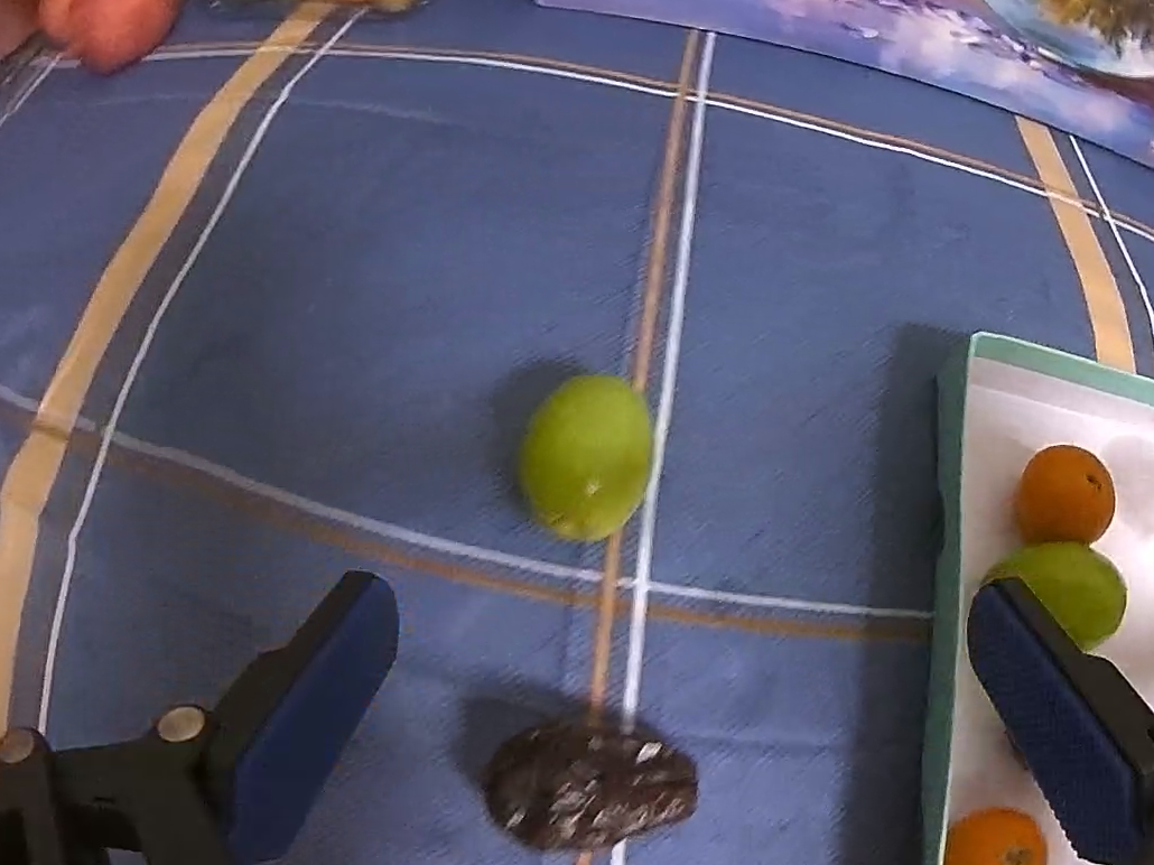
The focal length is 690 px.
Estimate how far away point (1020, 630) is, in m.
0.09
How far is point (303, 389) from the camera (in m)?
0.21
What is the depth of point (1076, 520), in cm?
20.0
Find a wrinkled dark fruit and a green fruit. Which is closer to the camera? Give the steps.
Wrinkled dark fruit: at (568, 782), depth ≈ 14.3 cm
Green fruit: at (587, 448), depth ≈ 18.5 cm
Depths: 14.3 < 18.5
Closer: wrinkled dark fruit
